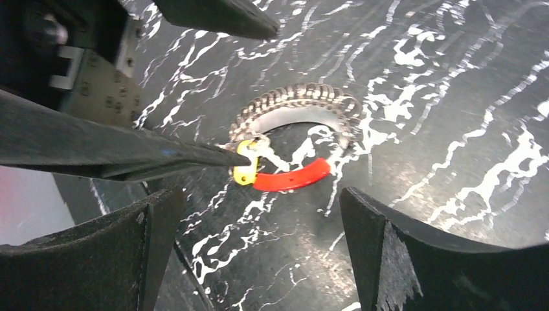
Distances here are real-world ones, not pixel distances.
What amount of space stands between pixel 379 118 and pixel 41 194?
50.1 centimetres

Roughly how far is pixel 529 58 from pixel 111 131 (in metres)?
0.314

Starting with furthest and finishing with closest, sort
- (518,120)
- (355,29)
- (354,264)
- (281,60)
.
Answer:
1. (281,60)
2. (355,29)
3. (518,120)
4. (354,264)

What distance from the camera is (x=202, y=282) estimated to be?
30.5 centimetres

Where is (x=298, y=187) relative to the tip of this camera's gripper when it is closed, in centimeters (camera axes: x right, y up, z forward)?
(3.2, -1.2, 13.4)

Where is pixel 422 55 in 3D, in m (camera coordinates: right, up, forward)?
(0.141, 0.098, 0.266)

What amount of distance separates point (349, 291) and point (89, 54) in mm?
259

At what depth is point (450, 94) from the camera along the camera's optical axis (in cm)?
25.1

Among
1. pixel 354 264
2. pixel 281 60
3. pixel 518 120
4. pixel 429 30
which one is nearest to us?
pixel 354 264

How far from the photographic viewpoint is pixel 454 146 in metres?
0.242

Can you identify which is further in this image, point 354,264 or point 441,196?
point 441,196

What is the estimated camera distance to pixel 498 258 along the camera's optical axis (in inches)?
1.84

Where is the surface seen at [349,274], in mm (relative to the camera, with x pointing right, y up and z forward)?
(68, -105, 254)

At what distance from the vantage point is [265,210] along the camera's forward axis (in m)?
0.294

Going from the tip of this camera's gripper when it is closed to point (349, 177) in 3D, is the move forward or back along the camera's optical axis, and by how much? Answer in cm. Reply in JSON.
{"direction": "forward", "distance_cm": 12.0}

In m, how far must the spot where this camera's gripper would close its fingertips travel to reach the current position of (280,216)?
0.145

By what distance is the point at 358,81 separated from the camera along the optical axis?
28.3cm

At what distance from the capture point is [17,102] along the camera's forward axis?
0.294 feet

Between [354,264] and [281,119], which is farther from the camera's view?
[281,119]

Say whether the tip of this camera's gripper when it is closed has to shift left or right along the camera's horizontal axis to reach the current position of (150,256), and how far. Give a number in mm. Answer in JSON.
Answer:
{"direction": "left", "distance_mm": 40}

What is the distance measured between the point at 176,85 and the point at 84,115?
25.1 cm

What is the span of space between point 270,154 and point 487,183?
0.645 feet

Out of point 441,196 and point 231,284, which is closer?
point 441,196

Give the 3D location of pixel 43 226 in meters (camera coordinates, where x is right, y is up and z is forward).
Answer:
(-0.348, -0.102, 0.418)

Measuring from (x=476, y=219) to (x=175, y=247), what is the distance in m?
0.307

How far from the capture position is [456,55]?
0.836 feet

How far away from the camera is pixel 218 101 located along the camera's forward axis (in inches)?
13.42
